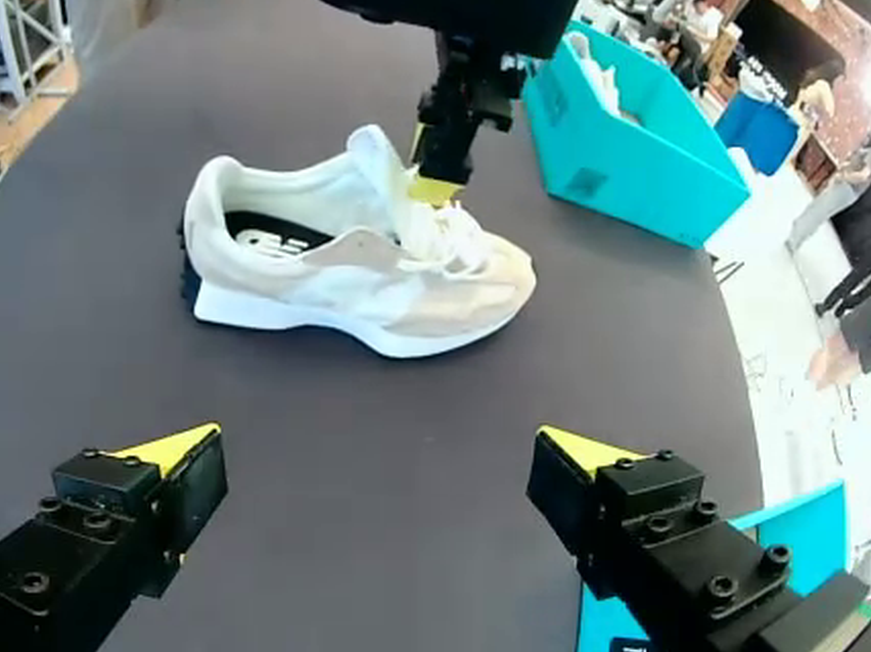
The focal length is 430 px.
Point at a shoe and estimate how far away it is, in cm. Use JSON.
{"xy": [313, 260], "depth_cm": 26.3}
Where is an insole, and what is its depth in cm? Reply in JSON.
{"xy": [272, 236], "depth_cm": 32.7}
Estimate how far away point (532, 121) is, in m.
0.592
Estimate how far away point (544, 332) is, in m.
0.391
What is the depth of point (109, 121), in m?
0.419
